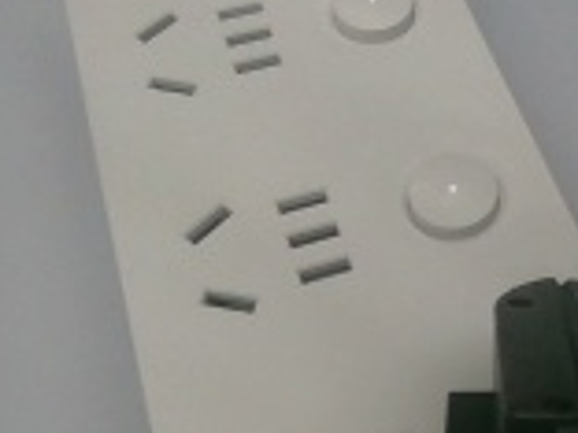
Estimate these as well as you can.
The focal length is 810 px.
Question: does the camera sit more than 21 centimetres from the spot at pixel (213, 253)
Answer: no

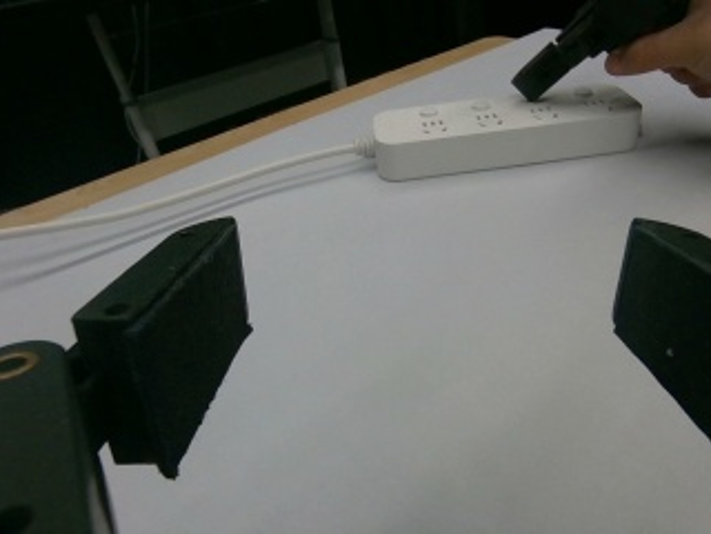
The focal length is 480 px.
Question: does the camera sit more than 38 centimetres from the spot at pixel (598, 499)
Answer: no

